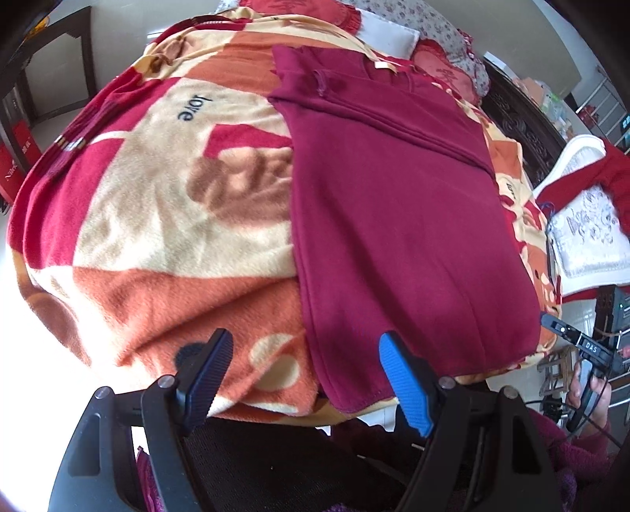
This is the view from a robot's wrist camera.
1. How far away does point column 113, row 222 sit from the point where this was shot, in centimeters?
13.0 cm.
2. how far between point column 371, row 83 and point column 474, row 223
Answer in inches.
10.4 in.
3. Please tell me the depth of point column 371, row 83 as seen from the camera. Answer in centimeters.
28.8 cm.
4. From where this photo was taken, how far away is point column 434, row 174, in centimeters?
26.7 cm.
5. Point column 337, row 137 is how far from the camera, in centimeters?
23.4 cm.
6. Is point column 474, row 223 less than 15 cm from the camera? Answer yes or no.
No.
